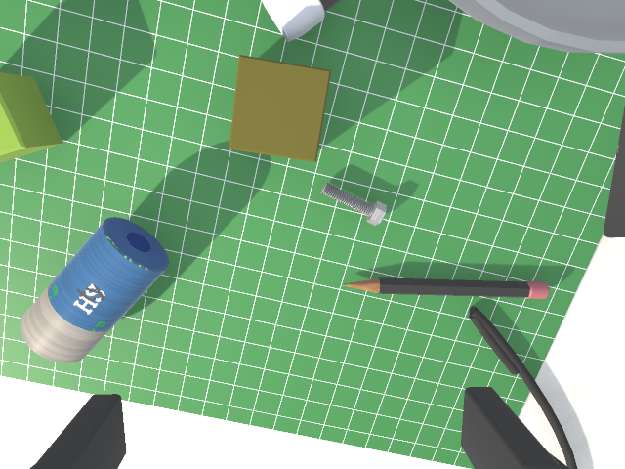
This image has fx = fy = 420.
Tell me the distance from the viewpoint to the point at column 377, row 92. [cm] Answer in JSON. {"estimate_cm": 18.4}
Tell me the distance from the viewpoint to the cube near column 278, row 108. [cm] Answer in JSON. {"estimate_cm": 15.2}
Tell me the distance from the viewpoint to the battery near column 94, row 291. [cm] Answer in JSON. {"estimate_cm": 16.9}
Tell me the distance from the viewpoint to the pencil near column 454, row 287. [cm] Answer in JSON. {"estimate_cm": 20.2}
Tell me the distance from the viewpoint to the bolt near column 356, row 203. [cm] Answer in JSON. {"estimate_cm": 19.0}
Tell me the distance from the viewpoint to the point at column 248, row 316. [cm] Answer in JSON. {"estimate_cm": 21.1}
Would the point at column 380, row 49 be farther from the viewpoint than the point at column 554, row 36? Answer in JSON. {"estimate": true}
